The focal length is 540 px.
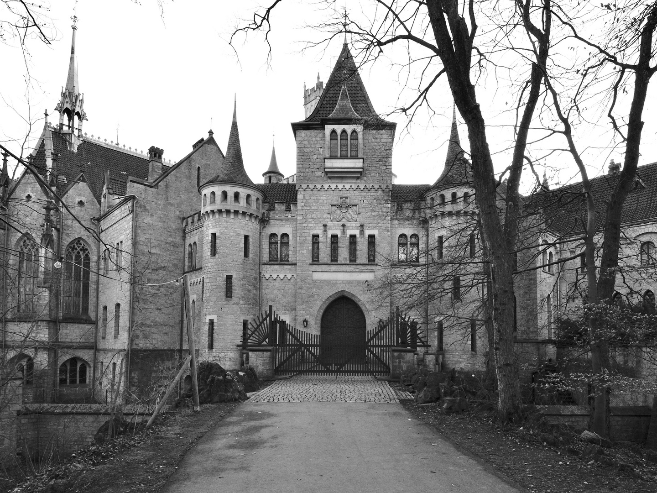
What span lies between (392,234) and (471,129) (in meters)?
16.7

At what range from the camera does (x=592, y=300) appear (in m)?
11.7

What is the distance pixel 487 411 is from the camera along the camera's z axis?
12.1 m

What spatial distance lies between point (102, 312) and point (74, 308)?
163 centimetres

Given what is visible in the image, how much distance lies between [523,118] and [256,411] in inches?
400

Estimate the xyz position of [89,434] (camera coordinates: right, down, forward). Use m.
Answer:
(-7.99, 6.28, 18.30)

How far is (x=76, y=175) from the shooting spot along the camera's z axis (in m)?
35.6

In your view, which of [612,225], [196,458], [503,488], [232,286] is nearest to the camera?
[503,488]

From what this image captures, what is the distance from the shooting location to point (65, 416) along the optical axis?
61.2 feet

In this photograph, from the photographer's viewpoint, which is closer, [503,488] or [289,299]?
[503,488]

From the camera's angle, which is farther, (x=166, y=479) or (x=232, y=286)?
(x=232, y=286)

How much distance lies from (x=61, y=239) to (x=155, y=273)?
6993 millimetres

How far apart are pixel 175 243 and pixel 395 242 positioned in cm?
1263

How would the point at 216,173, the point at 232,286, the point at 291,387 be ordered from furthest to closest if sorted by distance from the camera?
the point at 216,173, the point at 232,286, the point at 291,387

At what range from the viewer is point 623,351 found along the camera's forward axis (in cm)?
1917

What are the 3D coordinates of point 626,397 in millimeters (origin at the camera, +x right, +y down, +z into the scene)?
(10470, 5302, 18937)

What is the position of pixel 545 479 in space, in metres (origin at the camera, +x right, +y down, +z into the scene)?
(2.86, 3.07, 7.11)

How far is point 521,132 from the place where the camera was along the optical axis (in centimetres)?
1406

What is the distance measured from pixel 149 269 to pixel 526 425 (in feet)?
79.9

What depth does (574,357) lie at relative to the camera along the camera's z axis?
42.5ft

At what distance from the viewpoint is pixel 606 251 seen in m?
12.1

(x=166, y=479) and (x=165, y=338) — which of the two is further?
(x=165, y=338)

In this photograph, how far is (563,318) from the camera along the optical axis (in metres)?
28.1
